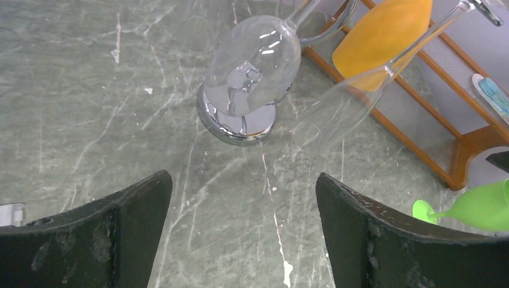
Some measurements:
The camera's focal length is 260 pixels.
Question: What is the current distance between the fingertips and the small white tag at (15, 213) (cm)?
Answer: 30.6 cm.

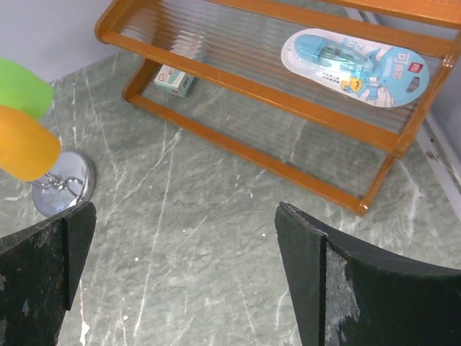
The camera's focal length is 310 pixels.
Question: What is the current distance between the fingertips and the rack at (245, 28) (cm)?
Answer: 38.0 cm.

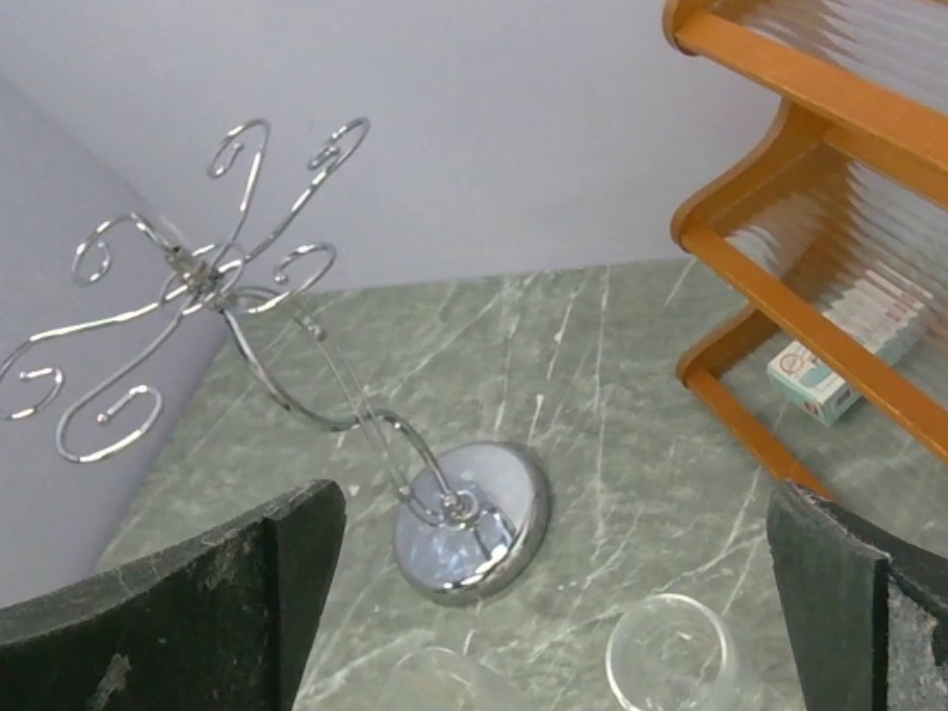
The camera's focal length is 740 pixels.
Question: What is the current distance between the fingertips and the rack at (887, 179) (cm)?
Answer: 42.8 cm.

